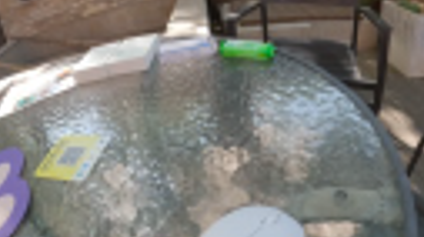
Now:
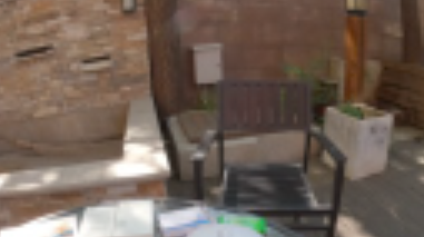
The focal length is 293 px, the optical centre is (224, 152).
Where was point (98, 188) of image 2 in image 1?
hidden
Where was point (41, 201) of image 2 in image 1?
hidden
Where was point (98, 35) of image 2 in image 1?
out of view
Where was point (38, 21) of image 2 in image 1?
out of view
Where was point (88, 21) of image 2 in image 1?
out of view
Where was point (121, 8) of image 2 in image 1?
out of view
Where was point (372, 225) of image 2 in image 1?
[423, 124]
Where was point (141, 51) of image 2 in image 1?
out of view
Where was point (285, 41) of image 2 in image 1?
out of view
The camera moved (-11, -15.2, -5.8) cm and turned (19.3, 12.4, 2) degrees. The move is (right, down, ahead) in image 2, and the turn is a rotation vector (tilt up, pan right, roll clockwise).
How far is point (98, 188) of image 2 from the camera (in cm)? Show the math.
Same point in image 1: hidden, so can't triangulate
Estimated depth ≈ 135.8 cm
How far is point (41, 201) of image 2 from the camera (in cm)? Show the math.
Same point in image 1: hidden, so can't triangulate
Estimated depth ≈ 131.6 cm
